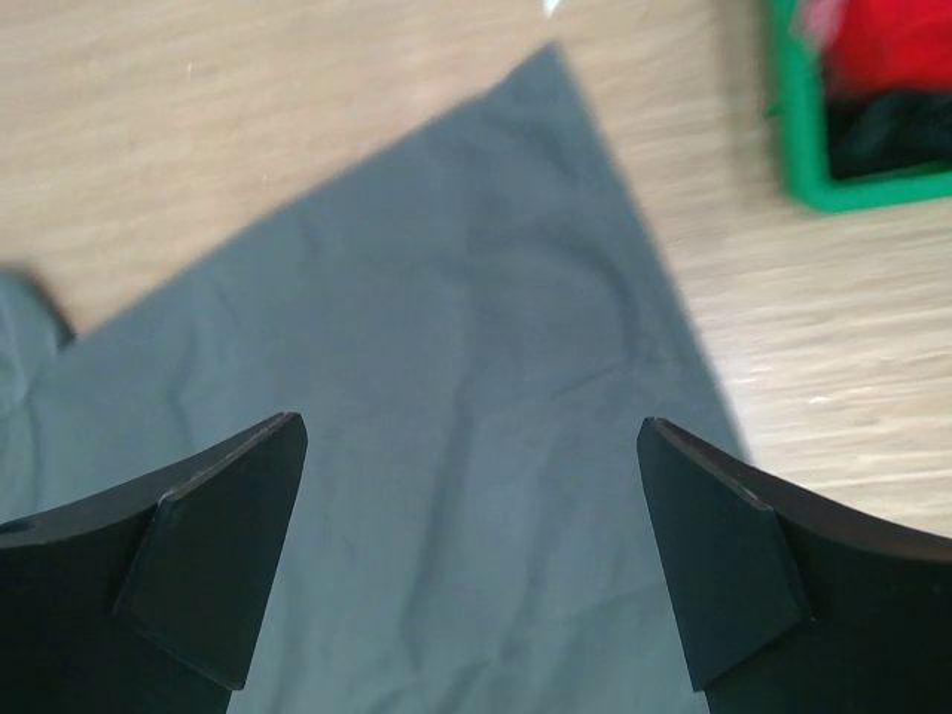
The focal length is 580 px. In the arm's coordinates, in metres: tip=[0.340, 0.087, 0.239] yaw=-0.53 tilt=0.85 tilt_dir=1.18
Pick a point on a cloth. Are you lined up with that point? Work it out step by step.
Cloth: at (464, 316)
Where the gripper would land if lowered vertically: (528, 375)
Error right in the picture: about -0.041 m
Error up in the picture: about 0.036 m
Picture right, in the arm's axes = (cos(yaw), sin(yaw)) = (cos(-0.53), sin(-0.53)) = (0.863, -0.506)
Picture up, in the arm's axes = (-sin(yaw), cos(yaw)) = (0.506, 0.863)
Move = error right * picture right + error up * picture up = -0.041 * (0.863, -0.506) + 0.036 * (0.506, 0.863) = (-0.017, 0.052) m
Target = tip + move = (0.340, 0.087) + (-0.017, 0.052) = (0.323, 0.139) m
Length of the move = sqrt((-0.017)^2 + 0.052^2) = 0.055 m
Lined up (within 0.02 m)? 0.055 >= 0.02, so no
